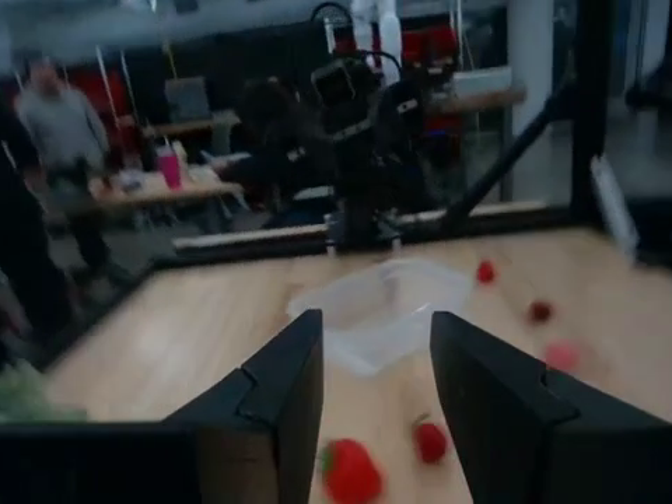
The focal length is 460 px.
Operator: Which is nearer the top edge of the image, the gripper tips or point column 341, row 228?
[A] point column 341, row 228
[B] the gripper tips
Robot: [A] point column 341, row 228
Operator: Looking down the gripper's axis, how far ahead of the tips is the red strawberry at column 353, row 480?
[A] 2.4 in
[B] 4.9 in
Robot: [B] 4.9 in
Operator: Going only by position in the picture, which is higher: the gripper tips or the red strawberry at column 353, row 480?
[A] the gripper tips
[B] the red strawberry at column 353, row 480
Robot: [A] the gripper tips
